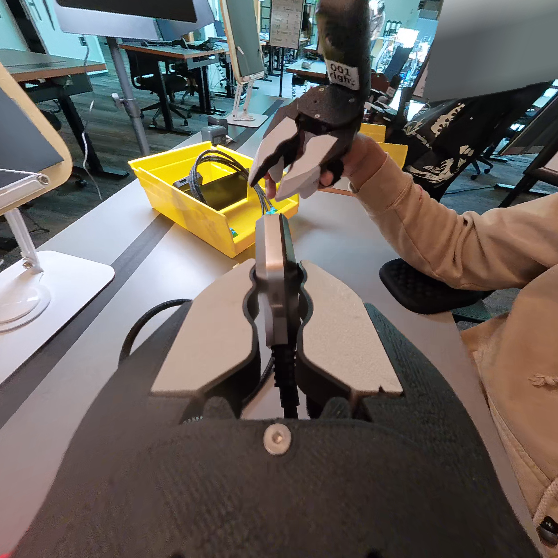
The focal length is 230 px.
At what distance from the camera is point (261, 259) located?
108 millimetres

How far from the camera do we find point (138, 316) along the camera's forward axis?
0.35 metres

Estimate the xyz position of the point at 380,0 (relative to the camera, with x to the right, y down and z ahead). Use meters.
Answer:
(1.688, -4.622, 3.880)

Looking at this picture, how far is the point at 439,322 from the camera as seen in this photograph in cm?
39.6

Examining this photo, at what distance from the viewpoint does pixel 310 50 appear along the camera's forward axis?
282.6 centimetres

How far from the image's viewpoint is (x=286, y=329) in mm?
112

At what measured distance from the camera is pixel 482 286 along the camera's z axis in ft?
1.31

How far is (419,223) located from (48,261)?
63.5cm

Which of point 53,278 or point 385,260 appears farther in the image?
point 385,260

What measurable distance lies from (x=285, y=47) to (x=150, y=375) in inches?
106.15

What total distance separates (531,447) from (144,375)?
0.40 meters

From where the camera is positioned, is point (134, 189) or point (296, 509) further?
point (134, 189)

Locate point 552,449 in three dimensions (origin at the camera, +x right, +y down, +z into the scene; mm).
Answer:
(288, 179, 246)

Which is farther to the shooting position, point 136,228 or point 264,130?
point 264,130

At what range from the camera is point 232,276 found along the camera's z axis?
0.11 meters

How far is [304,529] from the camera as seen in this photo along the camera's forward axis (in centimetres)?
3.9

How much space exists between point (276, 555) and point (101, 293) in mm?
442

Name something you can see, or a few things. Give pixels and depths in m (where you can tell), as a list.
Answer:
- yellow bin (196, 217): 0.438 m
- switch (271, 247): 0.108 m
- coiled black braided HDMI cable (208, 163)
- white stand (45, 286): 0.364 m
